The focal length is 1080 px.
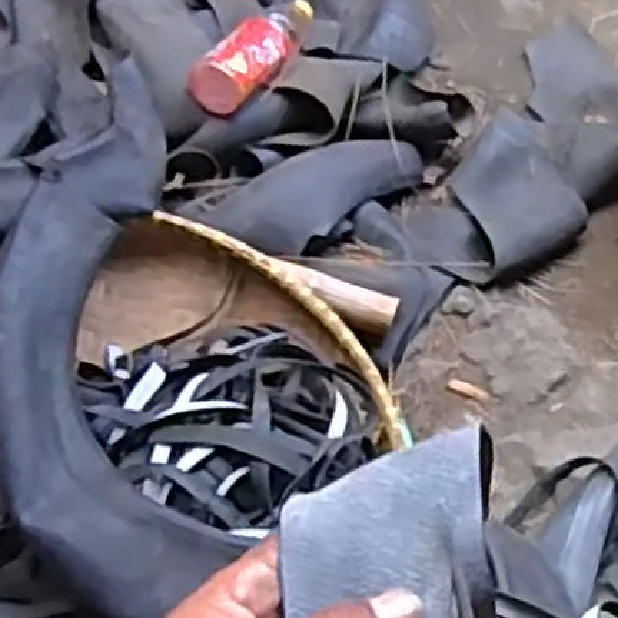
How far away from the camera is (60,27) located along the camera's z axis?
3.670ft

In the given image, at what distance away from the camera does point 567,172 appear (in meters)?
1.067

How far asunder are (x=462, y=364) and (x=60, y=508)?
39.4 cm

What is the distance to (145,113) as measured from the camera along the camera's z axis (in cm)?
101.1

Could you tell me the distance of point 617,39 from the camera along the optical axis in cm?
117.7

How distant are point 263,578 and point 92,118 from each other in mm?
724

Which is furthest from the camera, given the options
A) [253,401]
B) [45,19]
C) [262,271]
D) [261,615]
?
[45,19]

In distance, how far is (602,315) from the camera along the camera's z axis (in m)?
1.027

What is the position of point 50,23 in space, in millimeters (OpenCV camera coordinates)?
(-254, -285, 1122)

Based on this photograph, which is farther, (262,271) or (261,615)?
(262,271)

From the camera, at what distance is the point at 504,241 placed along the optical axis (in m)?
1.025

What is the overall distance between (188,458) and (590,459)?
345 millimetres

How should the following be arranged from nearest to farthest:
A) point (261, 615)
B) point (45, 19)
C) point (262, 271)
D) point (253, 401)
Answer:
1. point (261, 615)
2. point (253, 401)
3. point (262, 271)
4. point (45, 19)

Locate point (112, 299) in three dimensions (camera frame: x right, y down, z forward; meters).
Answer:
(-0.168, -0.008, 0.968)

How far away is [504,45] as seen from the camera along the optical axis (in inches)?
47.36

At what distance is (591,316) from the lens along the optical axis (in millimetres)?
1027

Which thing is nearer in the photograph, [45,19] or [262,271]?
[262,271]

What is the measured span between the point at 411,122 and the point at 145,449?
46.4cm

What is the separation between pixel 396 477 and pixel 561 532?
0.505m

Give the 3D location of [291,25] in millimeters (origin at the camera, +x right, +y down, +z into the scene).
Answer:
(-17, -302, 1160)

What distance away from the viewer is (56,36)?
1112 millimetres

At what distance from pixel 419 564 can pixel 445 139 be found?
769 millimetres
